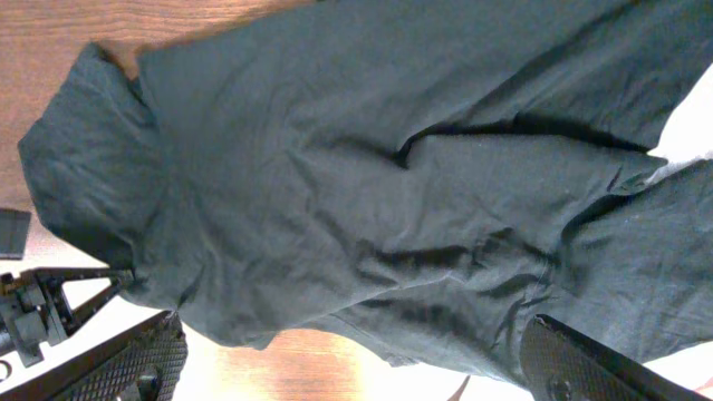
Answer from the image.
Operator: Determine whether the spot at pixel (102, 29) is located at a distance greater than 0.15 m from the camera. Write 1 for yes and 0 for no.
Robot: 1
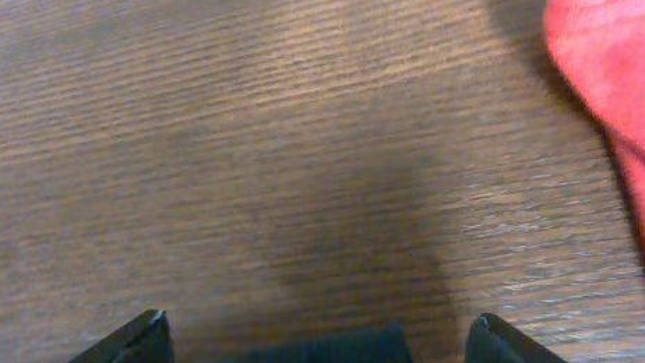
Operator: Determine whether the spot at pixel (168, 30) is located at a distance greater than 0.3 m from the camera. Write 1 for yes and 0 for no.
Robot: 0
